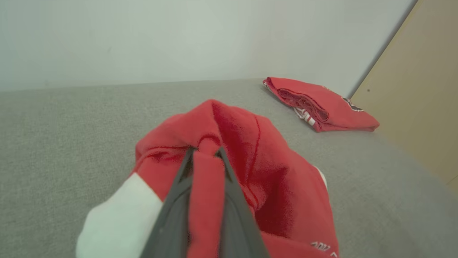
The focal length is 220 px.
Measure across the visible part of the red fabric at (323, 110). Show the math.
Real size ≈ 20.5 cm
Opposite edges: (265, 79), (359, 129)
Apparent size = √((359 − 265)² + (129 − 79)²) = 106 px
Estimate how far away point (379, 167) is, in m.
0.335
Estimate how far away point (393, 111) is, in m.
1.001
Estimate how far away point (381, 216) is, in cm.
25.4
